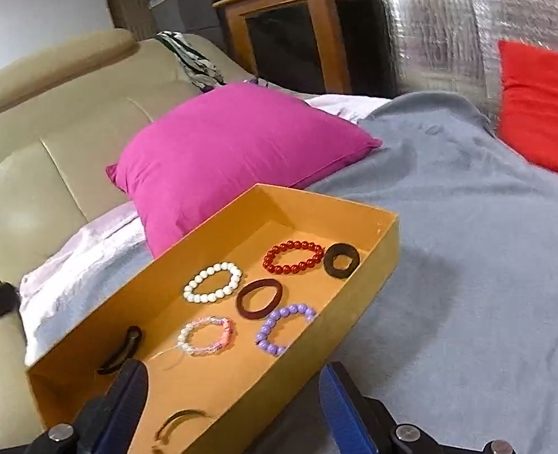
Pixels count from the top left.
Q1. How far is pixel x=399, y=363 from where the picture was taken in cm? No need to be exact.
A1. 26 cm

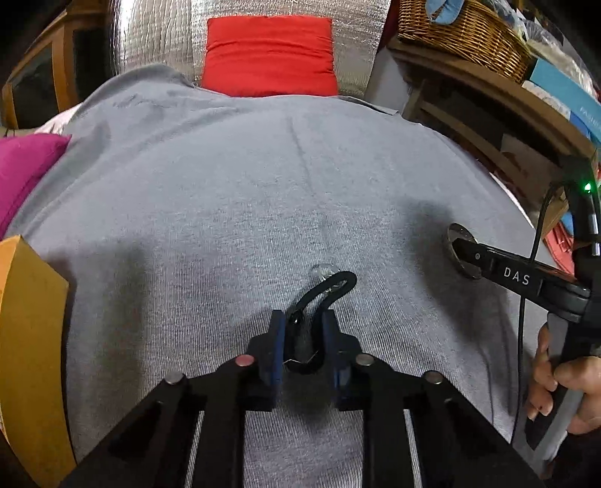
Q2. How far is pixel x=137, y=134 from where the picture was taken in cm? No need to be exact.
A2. 25 cm

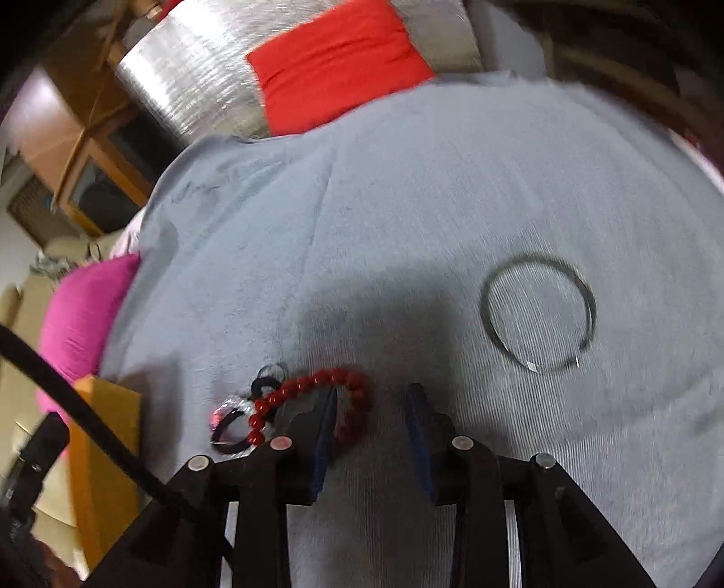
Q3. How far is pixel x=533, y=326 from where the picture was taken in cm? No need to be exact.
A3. 12 cm

